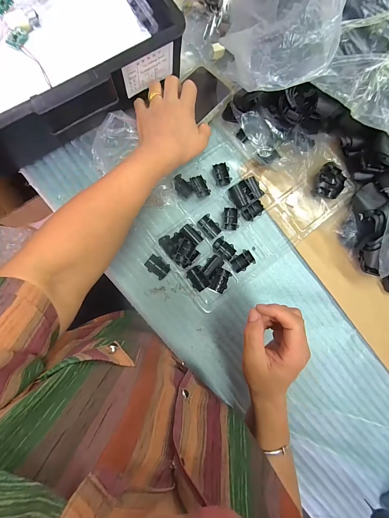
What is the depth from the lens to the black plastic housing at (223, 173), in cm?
43.3
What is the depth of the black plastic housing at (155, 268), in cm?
40.5
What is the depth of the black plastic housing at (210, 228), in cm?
42.1
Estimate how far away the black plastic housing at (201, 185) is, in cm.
42.4
